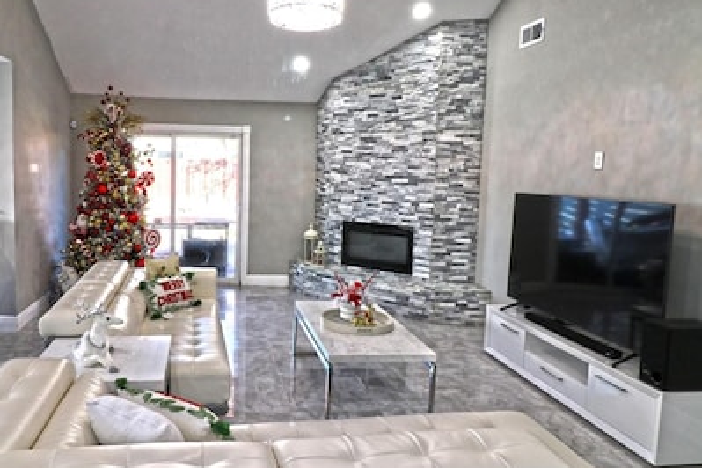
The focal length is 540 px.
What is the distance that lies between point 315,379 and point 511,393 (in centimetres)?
135

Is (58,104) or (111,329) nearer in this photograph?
(111,329)

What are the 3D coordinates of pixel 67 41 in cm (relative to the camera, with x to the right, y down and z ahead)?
(-295, -201, 519)

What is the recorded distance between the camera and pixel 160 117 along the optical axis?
6612 millimetres

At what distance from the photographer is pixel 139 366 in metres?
2.57

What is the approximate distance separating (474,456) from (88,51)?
222 inches

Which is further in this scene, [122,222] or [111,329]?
[122,222]

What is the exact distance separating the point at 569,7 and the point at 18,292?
5.15 meters

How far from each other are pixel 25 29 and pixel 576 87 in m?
4.65

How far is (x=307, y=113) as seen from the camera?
23.2ft

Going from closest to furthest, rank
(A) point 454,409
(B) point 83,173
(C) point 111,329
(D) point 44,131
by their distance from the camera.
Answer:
(C) point 111,329 → (A) point 454,409 → (D) point 44,131 → (B) point 83,173

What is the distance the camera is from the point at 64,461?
3.86 ft

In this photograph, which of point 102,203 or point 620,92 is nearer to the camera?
point 620,92

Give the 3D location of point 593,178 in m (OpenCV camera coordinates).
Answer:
(1.71, -0.41, 4.23)

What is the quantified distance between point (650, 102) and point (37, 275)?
17.3 feet

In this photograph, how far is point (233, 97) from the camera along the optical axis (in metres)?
6.69

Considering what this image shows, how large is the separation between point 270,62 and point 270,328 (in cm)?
294

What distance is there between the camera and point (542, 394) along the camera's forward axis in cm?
403

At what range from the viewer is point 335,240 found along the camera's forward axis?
676 centimetres

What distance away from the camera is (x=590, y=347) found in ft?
12.4

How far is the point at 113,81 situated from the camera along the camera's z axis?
239 inches

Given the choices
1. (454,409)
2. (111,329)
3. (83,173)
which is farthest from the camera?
(83,173)

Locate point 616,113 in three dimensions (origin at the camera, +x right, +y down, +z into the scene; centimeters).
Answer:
(177, -83, 401)
